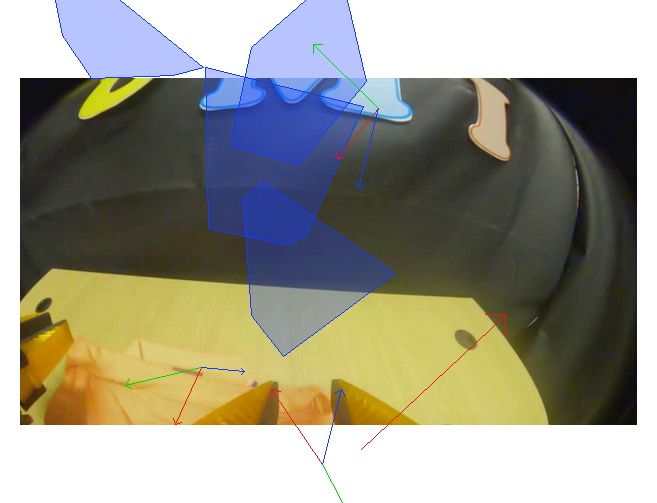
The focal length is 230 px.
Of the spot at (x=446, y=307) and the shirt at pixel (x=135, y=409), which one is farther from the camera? The spot at (x=446, y=307).
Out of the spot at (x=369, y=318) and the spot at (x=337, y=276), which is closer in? The spot at (x=369, y=318).
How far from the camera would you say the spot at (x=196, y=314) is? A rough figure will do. Around 11 inches.
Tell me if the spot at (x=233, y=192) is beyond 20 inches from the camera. No.
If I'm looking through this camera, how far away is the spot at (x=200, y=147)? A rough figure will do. Around 11 inches.
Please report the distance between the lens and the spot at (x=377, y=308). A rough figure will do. Around 15 inches.
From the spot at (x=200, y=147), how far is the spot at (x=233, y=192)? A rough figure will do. Around 4 inches.
